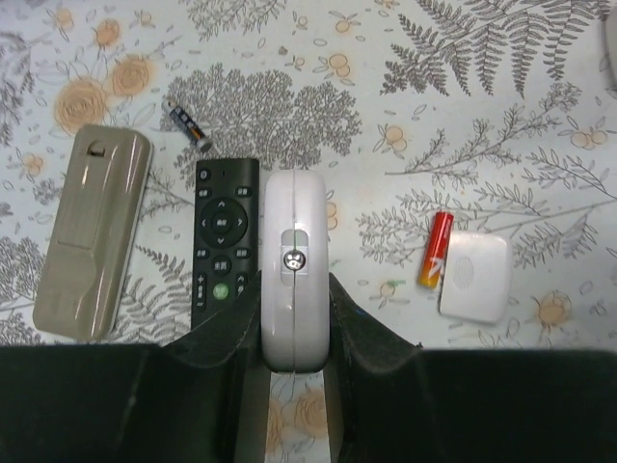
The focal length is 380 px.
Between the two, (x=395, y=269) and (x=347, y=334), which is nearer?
(x=347, y=334)

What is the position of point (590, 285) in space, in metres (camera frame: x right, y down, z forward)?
(0.160, 0.028, 0.206)

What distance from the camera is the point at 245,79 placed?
0.24 metres

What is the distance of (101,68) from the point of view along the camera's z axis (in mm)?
260

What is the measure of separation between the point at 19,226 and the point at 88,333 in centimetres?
9.7

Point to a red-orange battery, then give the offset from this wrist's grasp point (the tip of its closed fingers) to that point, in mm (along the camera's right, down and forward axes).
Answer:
(434,251), offset (76, -9, 61)

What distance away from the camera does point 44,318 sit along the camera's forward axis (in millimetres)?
224

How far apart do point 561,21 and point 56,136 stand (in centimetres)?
33.3

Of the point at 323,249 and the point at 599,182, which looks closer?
the point at 323,249

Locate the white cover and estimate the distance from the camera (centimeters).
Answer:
(474, 275), 21.2 centimeters

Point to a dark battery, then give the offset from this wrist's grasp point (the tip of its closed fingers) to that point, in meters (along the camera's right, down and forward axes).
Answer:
(185, 124), offset (-0.071, -0.087, 0.088)

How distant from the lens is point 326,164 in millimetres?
232

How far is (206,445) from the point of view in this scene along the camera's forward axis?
0.193ft

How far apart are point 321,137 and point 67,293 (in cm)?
17.9

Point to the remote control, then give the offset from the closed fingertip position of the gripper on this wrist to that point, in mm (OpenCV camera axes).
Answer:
(224, 231), offset (-43, -20, 71)

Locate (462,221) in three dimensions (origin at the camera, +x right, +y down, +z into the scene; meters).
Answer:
(0.094, -0.008, 0.218)

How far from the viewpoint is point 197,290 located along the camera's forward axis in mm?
219

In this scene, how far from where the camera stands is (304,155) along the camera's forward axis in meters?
0.23

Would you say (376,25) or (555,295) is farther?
(376,25)

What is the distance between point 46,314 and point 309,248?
0.21 m

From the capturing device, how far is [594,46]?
22.0 cm
